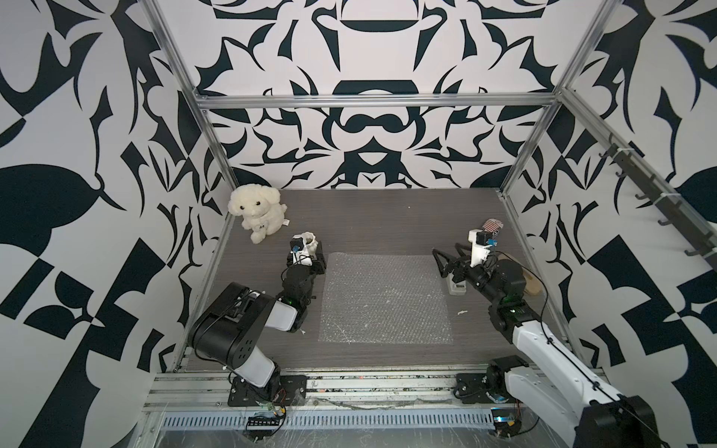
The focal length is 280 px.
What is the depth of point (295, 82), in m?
0.912
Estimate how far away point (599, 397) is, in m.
0.433
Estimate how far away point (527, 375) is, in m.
0.621
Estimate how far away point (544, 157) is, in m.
1.039
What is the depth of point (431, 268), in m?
0.987
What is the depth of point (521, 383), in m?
0.602
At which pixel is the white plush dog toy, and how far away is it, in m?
(260, 208), 0.950 m
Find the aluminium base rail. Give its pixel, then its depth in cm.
(326, 400), 74.5 cm
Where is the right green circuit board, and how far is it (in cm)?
(505, 420), 71.5 cm
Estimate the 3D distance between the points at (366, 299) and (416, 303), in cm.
16.1
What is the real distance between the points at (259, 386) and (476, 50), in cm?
106.1
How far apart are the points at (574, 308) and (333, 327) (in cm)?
76.3
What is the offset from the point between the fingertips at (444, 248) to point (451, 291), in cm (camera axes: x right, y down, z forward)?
5.8, 15.2, 11.7
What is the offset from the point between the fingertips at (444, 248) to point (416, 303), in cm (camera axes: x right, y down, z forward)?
-5.9, 18.8, 10.2
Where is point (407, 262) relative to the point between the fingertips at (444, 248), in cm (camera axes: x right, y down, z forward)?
-7.1, 7.2, 19.8
